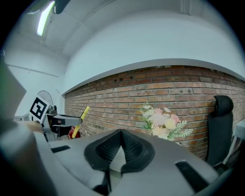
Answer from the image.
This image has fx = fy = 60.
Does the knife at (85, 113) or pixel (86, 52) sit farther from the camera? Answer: pixel (86, 52)
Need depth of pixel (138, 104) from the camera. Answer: 50.7 cm
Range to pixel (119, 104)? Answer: 59.1 cm
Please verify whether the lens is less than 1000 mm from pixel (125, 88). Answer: yes
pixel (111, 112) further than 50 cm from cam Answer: yes
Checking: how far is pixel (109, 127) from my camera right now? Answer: 62.2 cm
